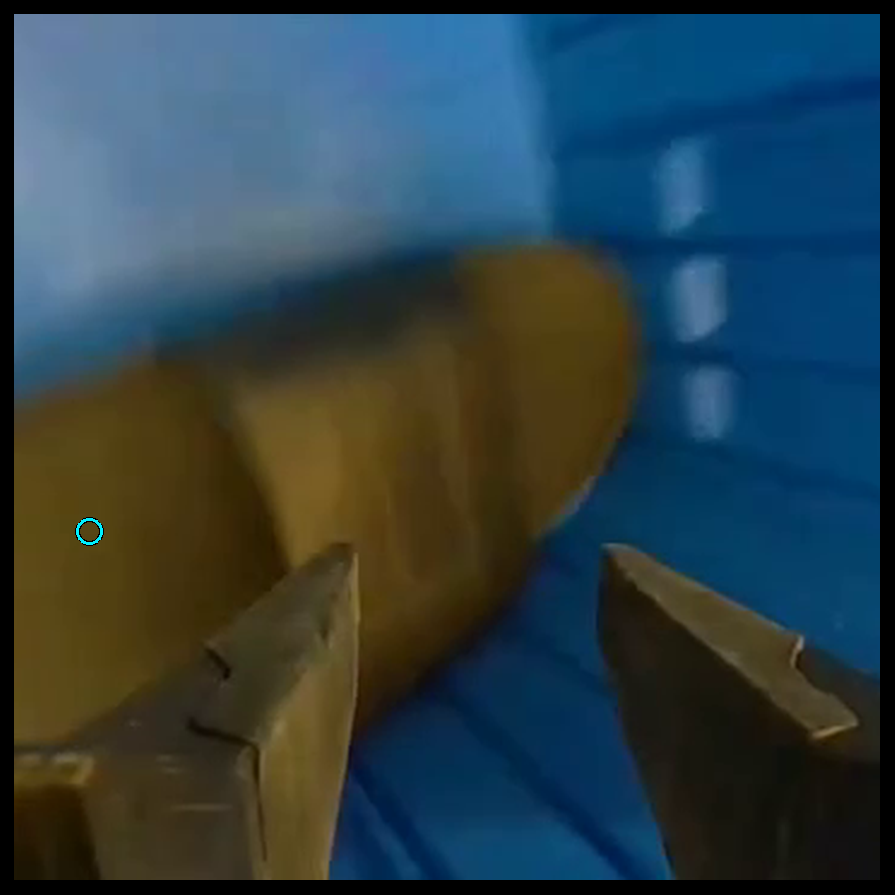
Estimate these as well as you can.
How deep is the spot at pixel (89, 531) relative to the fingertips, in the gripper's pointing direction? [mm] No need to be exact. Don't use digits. Sixty-three millimetres.
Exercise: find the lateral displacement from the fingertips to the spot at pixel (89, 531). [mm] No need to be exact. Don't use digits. Left: eighty-six millimetres.
